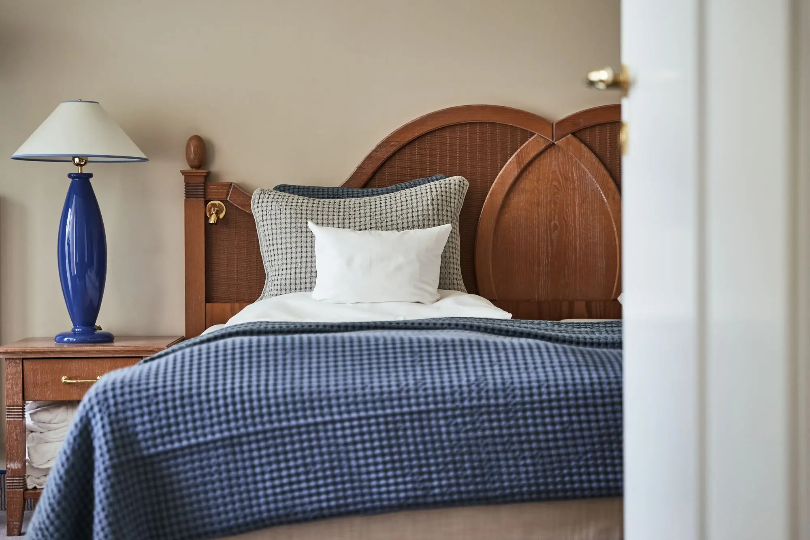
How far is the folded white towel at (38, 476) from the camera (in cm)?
215.2
